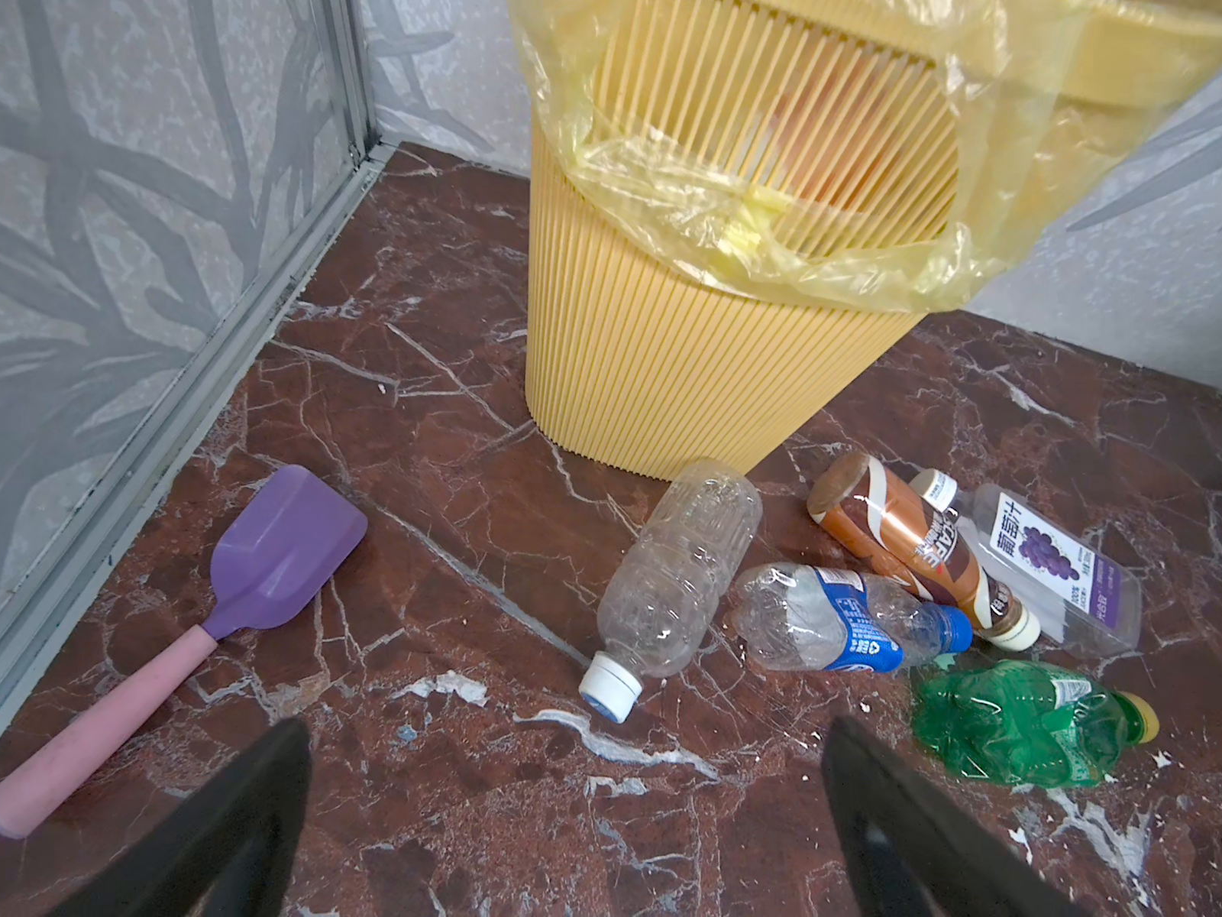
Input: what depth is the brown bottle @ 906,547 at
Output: I'd say 0.346 m.
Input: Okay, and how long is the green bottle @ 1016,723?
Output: Maybe 0.163 m.
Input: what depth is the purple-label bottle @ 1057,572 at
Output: Its depth is about 0.369 m.
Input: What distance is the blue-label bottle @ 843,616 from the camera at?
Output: It's 0.316 m away.
